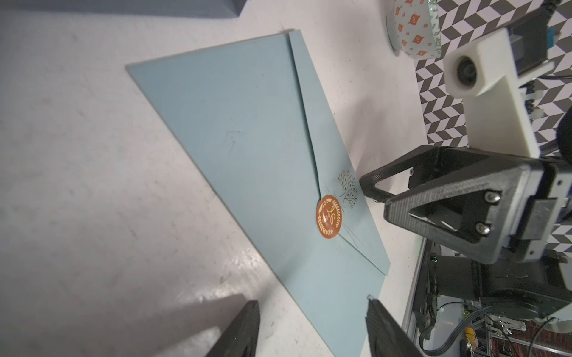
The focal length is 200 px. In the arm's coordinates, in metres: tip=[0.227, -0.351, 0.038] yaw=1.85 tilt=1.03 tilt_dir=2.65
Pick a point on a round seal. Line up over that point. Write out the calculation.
Round seal: pixel (328, 211)
Where the gripper would land: (269, 294)
Offset right in the picture ≈ 0.052 m
Offset up in the picture ≈ 0.047 m
Picture right, in the arm's axes = (cos(yaw), sin(yaw)) = (cos(1.85), sin(1.85)) = (-0.276, 0.961)
Picture up, in the arm's axes = (-sin(yaw), cos(yaw)) = (-0.961, -0.276)
Move = offset right × picture right + offset up × picture up = 0.052 × (-0.276, 0.961) + 0.047 × (-0.961, -0.276) = (-0.060, 0.037) m
Target = tip + move = (0.227, -0.351) + (-0.060, 0.037) = (0.167, -0.314) m
Length of the move = √((-0.060)² + 0.037²) = 0.070 m
Lined up before the move (within 0.02 m)? 0.070 ≥ 0.02, so no
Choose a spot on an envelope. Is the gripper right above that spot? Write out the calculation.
Envelope: pixel (239, 101)
Where the gripper would land: (269, 294)
Offset right in the picture ≈ -0.029 m
Offset up in the picture ≈ 0.095 m
Picture right, in the arm's axes = (cos(yaw), sin(yaw)) = (cos(1.85), sin(1.85)) = (-0.276, 0.961)
Picture up, in the arm's axes = (-sin(yaw), cos(yaw)) = (-0.961, -0.276)
Move = offset right × picture right + offset up × picture up = -0.029 × (-0.276, 0.961) + 0.095 × (-0.961, -0.276) = (-0.083, -0.054) m
Target = tip + move = (0.227, -0.351) + (-0.083, -0.054) = (0.144, -0.405) m
Length of the move = √((-0.083)² + (-0.054)²) = 0.099 m
Lined up (within 0.02 m)? 0.099 ≥ 0.02, so no
